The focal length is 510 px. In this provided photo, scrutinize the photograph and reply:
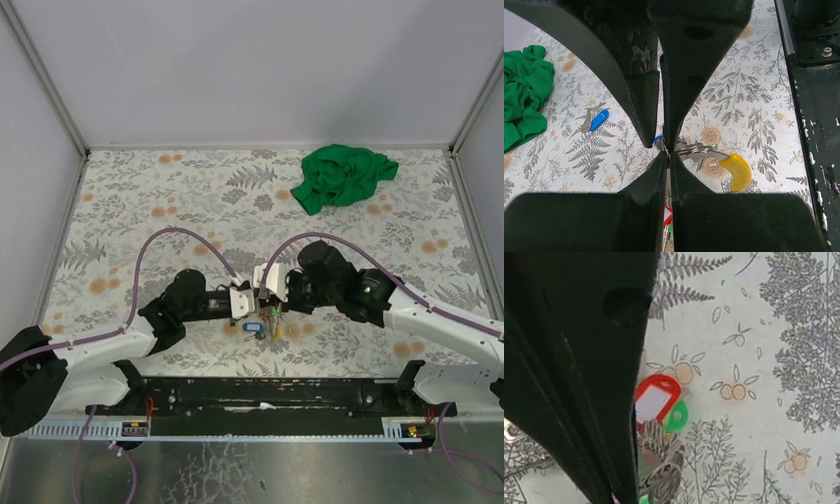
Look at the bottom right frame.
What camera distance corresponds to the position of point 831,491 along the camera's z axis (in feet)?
1.062

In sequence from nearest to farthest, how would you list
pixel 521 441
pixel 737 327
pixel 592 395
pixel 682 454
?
1. pixel 592 395
2. pixel 521 441
3. pixel 682 454
4. pixel 737 327

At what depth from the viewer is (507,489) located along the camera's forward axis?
264mm

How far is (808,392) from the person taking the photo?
0.326 m

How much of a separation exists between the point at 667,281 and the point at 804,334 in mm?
95

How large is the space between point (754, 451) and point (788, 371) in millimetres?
56

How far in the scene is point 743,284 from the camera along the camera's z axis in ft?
1.050

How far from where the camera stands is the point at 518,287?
0.077m

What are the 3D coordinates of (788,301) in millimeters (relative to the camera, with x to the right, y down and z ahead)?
(73, -47, 328)

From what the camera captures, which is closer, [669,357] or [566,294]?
[566,294]

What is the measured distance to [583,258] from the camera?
69 millimetres

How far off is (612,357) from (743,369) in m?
0.227

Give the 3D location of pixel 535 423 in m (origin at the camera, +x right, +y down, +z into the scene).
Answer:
(-0.029, 0.010, 0.105)

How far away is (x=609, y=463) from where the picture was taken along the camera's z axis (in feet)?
0.405

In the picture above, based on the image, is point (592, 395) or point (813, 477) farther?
point (813, 477)

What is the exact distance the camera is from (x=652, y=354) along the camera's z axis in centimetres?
29.8

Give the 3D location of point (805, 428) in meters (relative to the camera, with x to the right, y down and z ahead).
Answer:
(0.085, 0.033, 0.323)

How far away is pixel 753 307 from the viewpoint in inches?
12.61

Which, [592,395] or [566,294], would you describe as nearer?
[566,294]

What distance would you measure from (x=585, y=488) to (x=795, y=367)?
22.2 cm

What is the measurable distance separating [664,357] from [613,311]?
0.216m

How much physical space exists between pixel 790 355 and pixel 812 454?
6.4cm

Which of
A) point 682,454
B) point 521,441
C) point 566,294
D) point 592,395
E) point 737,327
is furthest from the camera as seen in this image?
point 737,327
